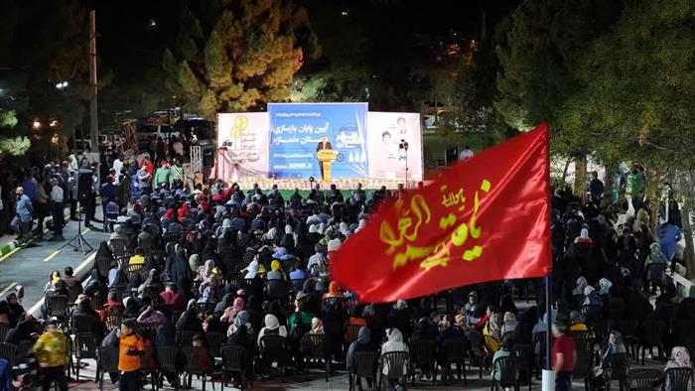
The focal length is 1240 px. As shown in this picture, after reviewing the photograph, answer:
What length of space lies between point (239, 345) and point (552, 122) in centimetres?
1652

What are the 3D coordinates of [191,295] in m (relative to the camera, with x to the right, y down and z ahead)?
(-2.66, 1.70, 21.00)

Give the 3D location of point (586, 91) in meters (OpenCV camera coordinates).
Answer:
(4.88, -2.12, 25.23)

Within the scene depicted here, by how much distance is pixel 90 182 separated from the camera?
29047 mm

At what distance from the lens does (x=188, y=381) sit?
1742 cm

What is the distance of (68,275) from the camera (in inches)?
834

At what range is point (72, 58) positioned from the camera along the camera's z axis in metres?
46.3

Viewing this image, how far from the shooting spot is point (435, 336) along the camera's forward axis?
1719 centimetres

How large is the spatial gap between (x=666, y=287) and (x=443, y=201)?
1137 centimetres

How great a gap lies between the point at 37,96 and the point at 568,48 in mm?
17534

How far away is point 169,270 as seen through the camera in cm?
2200

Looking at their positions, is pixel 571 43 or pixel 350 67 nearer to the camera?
pixel 571 43

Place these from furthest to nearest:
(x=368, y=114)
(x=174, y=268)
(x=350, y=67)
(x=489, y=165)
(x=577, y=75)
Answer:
(x=350, y=67)
(x=368, y=114)
(x=577, y=75)
(x=174, y=268)
(x=489, y=165)

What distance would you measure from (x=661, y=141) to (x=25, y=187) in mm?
15549

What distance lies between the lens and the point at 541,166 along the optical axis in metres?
8.66

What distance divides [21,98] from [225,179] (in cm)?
761

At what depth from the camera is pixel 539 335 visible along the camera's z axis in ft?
55.2

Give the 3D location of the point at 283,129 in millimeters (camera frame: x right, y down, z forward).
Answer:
(-2056, -2120, 39688)

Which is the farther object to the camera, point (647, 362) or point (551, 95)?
point (551, 95)

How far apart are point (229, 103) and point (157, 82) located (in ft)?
15.7

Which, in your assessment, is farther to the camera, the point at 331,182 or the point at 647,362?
the point at 331,182

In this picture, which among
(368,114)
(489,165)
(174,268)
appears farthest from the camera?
(368,114)

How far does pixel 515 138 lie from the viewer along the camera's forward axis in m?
8.73
